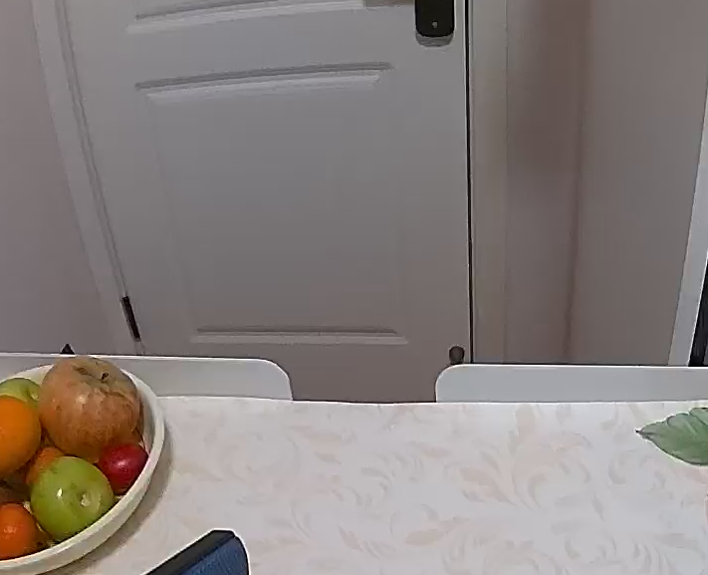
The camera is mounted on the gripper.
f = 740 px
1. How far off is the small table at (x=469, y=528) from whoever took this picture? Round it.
0.4 m
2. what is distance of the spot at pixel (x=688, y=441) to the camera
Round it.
0.4 m
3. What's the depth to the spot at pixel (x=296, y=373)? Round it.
1.7 m
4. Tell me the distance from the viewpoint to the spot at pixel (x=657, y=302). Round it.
0.6 m
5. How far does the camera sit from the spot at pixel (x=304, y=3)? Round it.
1.2 m
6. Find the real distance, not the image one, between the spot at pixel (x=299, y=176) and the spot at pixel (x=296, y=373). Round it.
0.5 m
